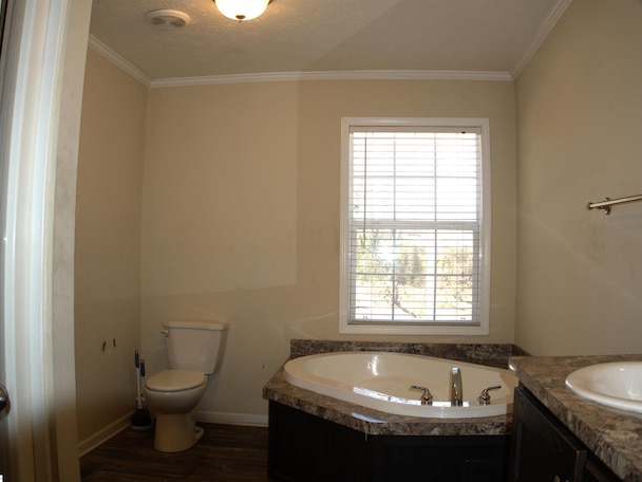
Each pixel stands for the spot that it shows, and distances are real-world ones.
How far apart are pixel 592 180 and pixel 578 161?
0.57 ft

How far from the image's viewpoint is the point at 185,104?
3150 mm

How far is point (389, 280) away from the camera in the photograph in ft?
9.85

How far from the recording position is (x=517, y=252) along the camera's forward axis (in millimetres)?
2880

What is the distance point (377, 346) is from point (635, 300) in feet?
5.34

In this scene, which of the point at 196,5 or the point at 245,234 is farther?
the point at 245,234

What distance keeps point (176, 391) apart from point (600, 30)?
2.82 meters

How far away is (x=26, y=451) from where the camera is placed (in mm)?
850

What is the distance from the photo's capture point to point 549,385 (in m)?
1.06

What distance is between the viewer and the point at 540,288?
2.50 m

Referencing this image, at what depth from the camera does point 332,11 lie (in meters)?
2.22

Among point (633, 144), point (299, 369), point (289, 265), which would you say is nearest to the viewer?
point (633, 144)

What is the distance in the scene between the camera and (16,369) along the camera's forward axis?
834 millimetres

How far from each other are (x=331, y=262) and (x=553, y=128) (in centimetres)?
158

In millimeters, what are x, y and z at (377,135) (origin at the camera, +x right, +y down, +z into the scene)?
(401, -746, 3023)

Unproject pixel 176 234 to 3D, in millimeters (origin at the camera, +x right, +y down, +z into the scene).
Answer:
(-1063, -50, 3132)

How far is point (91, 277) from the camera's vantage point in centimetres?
261

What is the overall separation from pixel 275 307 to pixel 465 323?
1340 millimetres

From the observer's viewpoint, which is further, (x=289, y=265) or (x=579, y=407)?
(x=289, y=265)

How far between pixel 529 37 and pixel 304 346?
2381 millimetres

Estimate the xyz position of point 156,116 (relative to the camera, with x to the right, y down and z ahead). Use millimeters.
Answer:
(-1228, -927, 3177)

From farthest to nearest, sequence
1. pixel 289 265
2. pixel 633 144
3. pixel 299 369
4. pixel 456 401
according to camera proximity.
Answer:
pixel 289 265 → pixel 299 369 → pixel 456 401 → pixel 633 144

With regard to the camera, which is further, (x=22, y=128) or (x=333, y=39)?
(x=333, y=39)
